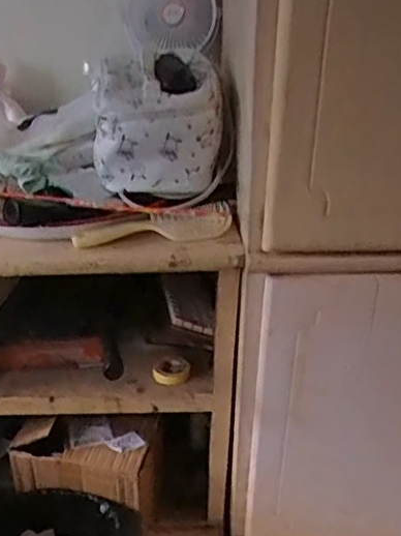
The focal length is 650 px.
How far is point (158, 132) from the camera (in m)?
0.849
